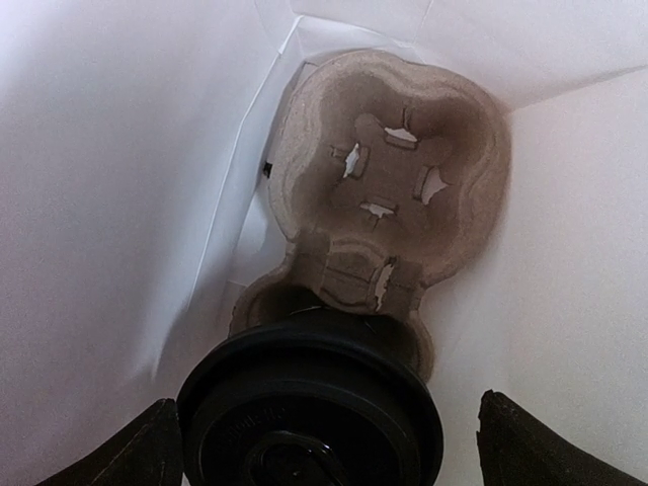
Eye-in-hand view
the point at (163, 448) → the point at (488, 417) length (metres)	0.092
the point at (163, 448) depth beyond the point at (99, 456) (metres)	0.022
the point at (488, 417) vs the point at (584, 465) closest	point at (584, 465)
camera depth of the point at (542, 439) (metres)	0.063
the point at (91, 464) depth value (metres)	0.056
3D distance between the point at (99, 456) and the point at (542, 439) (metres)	0.101
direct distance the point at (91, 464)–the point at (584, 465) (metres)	0.105
